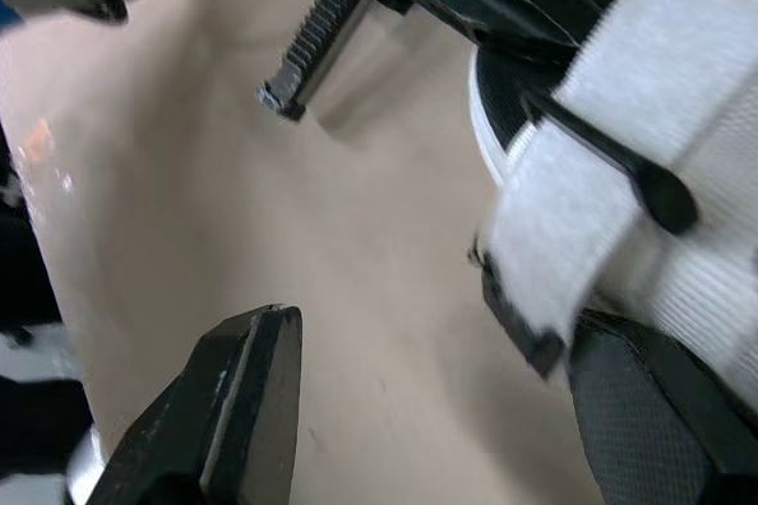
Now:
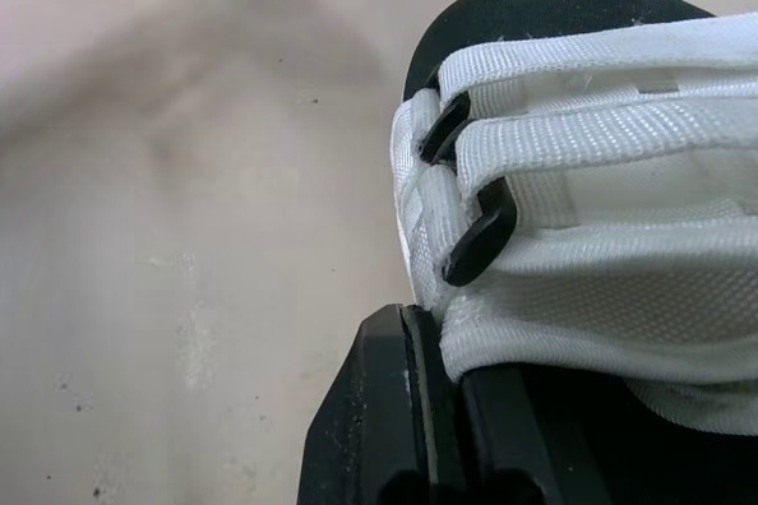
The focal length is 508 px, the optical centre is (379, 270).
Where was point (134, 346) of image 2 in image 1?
[369, 347]
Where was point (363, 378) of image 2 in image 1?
on the gripper
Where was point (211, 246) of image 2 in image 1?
[421, 212]
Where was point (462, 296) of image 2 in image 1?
moved
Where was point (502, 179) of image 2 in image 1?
moved
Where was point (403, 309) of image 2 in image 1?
on the gripper
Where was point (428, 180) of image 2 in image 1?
moved
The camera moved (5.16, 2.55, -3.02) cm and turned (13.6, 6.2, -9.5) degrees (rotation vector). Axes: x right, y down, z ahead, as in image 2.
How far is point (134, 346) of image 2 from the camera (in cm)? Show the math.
Same point in image 1: (369, 347)
Lens distortion: small
Corrected for the turn = (369, 347) rotated by (-13.6, -6.2, 9.5) degrees = (287, 471)
Disparity in x = 287 - 134 = 153 px
Pixels from centre = 287 - 379 = -92 px
Depth = (focal length * move right - pixels from centre * move ahead) / disparity = (508 * 5.16 - (-92) * (-3.02)) / 153 = (2621.28 - 277.84) / 153 = 2343.44 / 153 = 15.3 cm
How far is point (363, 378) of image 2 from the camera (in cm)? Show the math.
Same point in image 1: it moves with the camera, so can't triangulate
Depth by eye ~ 6.5 cm
